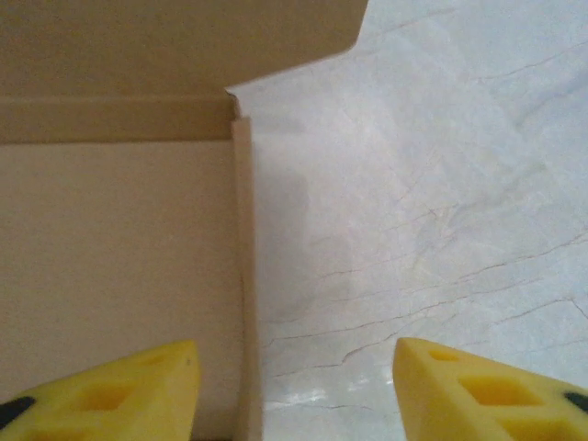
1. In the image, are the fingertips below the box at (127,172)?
yes
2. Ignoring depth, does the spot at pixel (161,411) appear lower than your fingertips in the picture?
yes
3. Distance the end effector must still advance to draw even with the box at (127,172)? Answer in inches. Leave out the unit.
3.3
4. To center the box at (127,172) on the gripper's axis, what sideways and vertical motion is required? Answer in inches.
2.9 to the left; 0.9 up
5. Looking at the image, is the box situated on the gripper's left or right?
left
